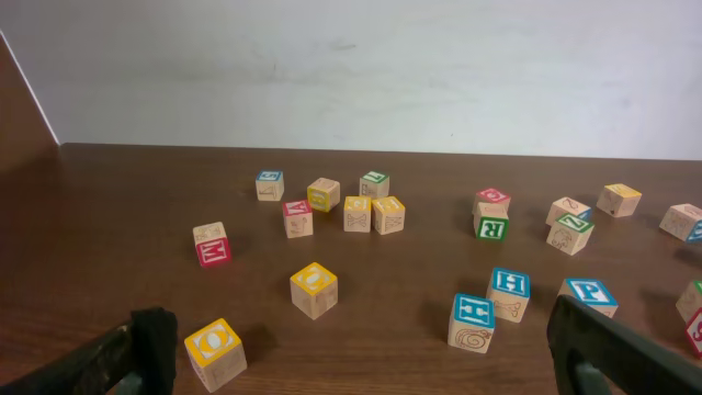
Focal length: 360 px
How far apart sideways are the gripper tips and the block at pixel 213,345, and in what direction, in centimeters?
9.6 centimeters to the left
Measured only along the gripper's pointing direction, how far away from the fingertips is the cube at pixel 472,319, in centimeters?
13.1 centimeters
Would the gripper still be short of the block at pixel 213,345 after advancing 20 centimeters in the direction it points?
nope
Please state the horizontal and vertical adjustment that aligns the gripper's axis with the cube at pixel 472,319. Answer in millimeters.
93 millimeters to the right, then 130 millimeters down
